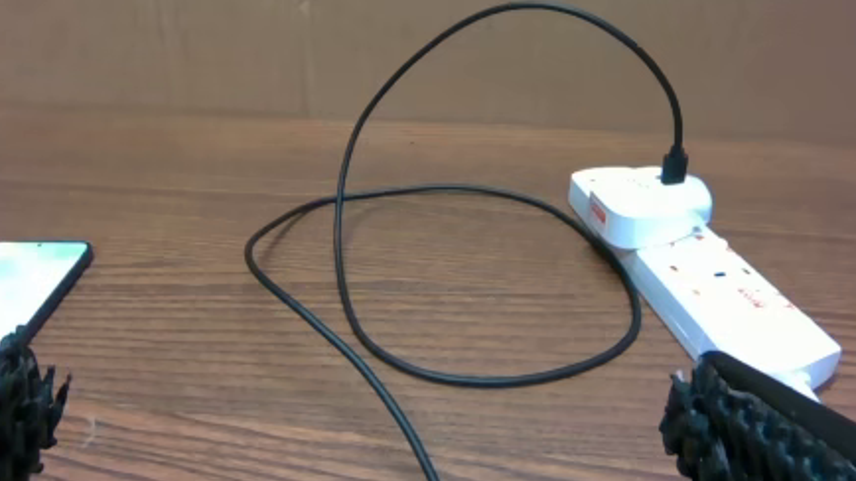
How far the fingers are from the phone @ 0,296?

Close to 37.9 centimetres.

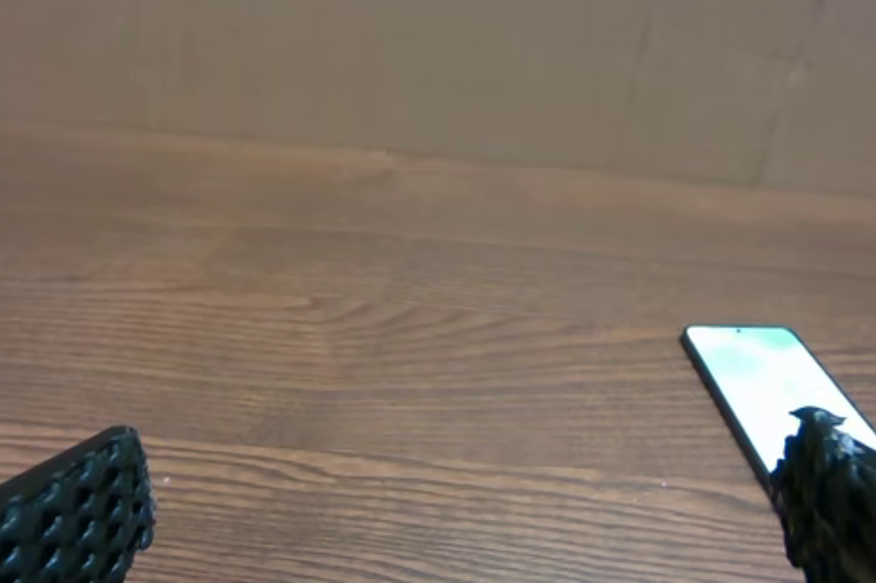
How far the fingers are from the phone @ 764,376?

Close to 32.5 centimetres.

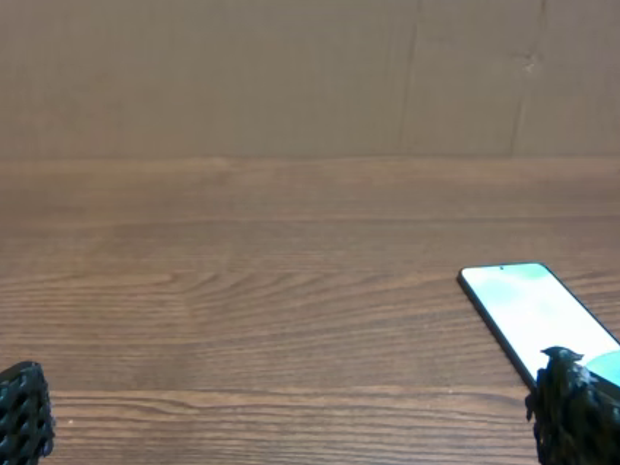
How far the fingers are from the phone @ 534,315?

Close to 31.1 centimetres.

